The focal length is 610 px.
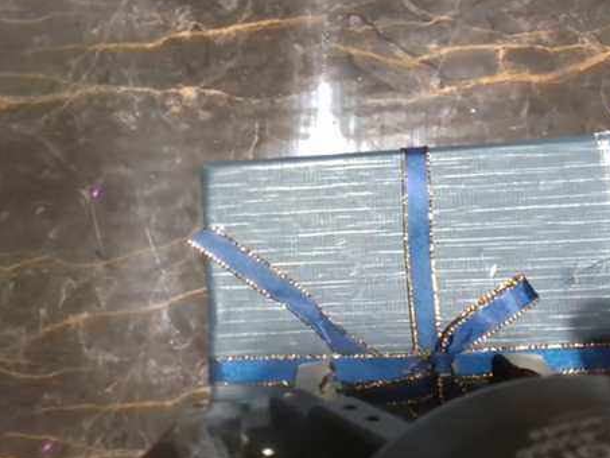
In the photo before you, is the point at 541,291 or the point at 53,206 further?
the point at 53,206

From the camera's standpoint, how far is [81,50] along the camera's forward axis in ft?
0.84

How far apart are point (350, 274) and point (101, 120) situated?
124mm

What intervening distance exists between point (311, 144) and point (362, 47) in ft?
0.15

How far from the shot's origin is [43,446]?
0.24 meters

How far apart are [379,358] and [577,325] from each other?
2.73 inches

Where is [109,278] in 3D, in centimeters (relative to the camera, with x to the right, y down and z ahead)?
(-7.9, 2.0, 24.7)

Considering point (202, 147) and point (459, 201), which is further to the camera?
point (202, 147)

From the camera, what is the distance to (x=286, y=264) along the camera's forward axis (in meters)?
0.21

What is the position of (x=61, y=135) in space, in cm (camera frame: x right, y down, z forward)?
(-10.1, -3.9, 25.4)

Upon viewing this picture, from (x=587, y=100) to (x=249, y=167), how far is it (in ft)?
0.47

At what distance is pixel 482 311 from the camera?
212mm

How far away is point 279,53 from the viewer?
256 millimetres

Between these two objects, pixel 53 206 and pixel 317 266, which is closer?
pixel 317 266

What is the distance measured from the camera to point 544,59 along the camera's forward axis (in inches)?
9.94

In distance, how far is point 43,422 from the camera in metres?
0.24

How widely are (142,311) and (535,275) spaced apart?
15.1 centimetres

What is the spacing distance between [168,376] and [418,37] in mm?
172

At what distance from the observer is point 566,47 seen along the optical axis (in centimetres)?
25.3

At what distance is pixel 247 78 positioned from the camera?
25.5cm

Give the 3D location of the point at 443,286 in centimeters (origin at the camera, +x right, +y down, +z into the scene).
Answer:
(4.9, 2.0, 21.3)
